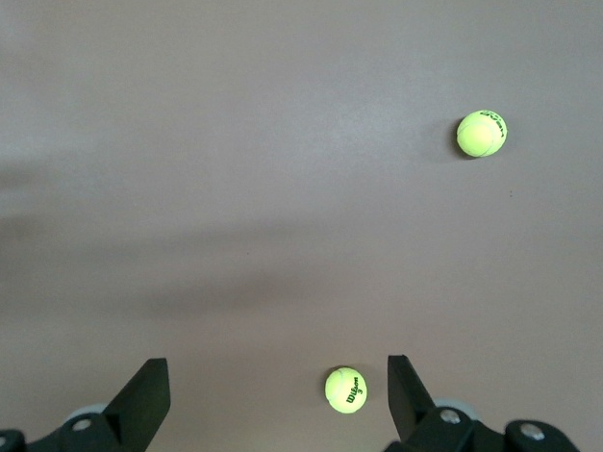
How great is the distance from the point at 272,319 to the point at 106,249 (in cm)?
30.0

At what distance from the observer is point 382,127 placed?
0.58 meters

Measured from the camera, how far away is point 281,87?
1.875 ft

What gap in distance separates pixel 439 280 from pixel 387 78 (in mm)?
335

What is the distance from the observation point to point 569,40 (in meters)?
0.55

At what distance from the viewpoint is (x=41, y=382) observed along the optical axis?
653 mm

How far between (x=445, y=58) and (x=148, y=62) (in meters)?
0.45

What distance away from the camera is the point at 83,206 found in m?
0.60

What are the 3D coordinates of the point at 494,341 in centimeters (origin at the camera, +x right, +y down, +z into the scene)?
(33.0, 19.8, 62.9)

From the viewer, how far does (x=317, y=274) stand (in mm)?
616

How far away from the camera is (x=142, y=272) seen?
24.44 inches

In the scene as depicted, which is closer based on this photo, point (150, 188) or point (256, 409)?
point (150, 188)

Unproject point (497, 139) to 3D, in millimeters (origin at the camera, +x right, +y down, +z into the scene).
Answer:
(278, -122, 524)

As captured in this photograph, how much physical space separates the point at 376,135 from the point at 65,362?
25.81 inches

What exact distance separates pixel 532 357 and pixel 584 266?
0.17 meters

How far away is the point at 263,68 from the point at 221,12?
10.3 cm

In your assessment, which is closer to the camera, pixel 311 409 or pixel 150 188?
pixel 150 188

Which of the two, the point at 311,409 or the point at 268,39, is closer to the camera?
the point at 268,39

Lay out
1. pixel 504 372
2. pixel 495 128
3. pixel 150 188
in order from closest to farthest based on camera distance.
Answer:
pixel 495 128 → pixel 150 188 → pixel 504 372

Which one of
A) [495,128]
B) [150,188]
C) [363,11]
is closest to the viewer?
[495,128]

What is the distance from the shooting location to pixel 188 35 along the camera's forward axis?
56.2 centimetres

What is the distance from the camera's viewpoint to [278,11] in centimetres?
55.5

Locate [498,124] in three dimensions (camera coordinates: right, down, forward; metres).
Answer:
(0.279, -0.143, 0.521)
